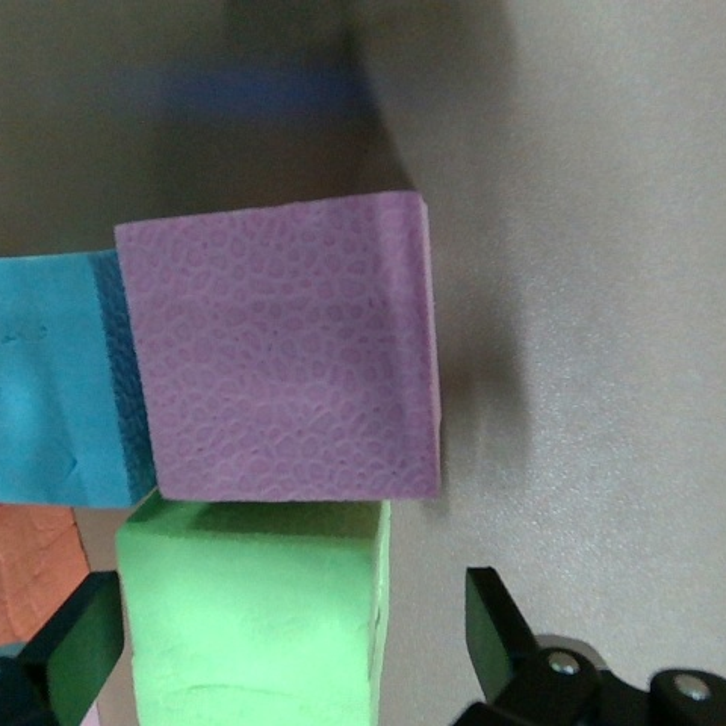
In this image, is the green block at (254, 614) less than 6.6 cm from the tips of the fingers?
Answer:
Yes.
